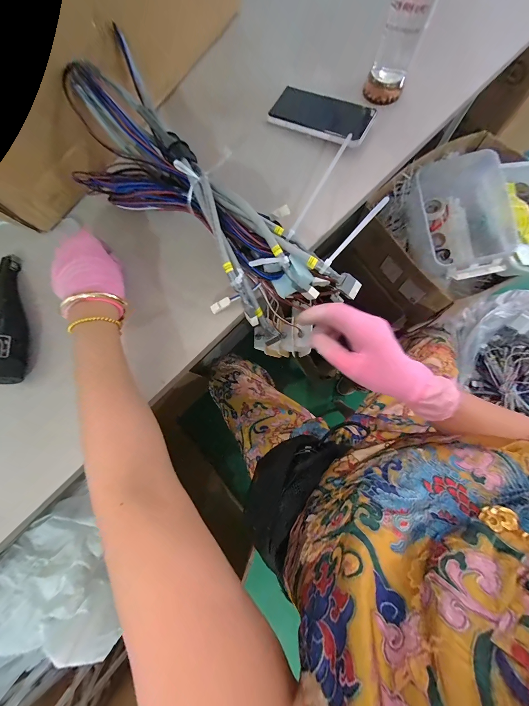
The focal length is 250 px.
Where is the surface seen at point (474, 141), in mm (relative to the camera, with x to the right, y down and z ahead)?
(663, -667, 795)

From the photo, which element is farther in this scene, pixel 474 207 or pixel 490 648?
pixel 474 207

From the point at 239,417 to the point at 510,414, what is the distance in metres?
0.462

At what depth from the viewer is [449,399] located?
0.290 metres

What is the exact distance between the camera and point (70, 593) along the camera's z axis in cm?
43.5

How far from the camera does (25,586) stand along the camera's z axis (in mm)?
418

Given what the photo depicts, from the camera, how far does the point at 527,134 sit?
116.8 cm

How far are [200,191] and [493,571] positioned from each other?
427 mm

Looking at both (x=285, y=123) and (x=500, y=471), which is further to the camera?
(x=285, y=123)

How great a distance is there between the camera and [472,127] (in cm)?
110.6

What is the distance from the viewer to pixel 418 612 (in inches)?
5.73

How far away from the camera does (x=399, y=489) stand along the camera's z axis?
232 millimetres

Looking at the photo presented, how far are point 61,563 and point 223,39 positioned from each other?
0.953 meters

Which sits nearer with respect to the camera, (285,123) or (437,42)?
(285,123)

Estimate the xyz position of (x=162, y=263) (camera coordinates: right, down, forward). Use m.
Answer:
(-0.150, -0.132, 0.373)

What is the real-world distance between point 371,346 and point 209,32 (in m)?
0.601

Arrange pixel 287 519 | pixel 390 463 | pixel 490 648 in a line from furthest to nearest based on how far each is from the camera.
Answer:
pixel 287 519
pixel 390 463
pixel 490 648

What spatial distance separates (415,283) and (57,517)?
0.998m

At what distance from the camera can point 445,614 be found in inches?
5.11

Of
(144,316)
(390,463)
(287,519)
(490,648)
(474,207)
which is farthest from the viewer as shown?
(474,207)

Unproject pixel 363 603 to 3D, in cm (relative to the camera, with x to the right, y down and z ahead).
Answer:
(5.8, 14.6, 14.7)

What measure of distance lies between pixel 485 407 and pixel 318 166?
422mm

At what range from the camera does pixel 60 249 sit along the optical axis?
294mm
